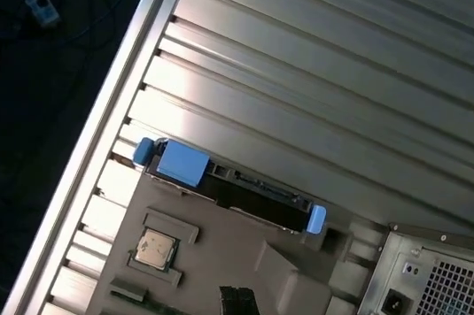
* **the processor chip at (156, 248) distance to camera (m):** 0.345
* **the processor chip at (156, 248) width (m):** 0.035
